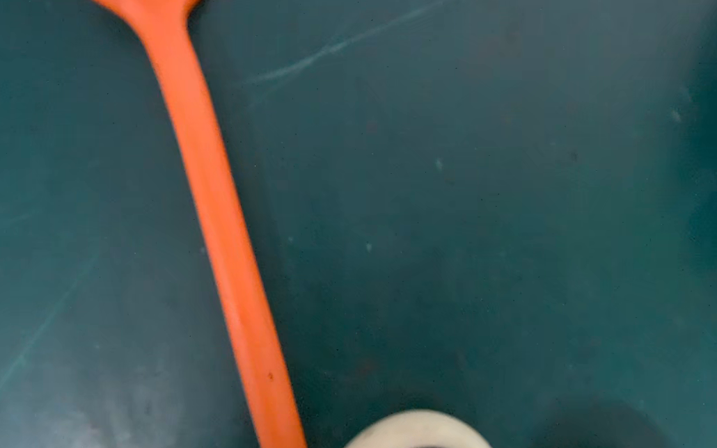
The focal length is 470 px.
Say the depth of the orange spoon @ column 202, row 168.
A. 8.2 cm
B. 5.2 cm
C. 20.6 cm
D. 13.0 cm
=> A
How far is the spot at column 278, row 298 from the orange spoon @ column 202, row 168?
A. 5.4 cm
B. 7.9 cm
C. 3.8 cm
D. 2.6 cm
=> D
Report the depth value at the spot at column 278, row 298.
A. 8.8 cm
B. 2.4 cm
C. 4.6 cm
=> A
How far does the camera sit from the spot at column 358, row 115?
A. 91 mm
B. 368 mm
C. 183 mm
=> A
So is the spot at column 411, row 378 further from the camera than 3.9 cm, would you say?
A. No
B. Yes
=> B
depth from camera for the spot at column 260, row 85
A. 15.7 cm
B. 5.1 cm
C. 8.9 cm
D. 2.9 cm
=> C
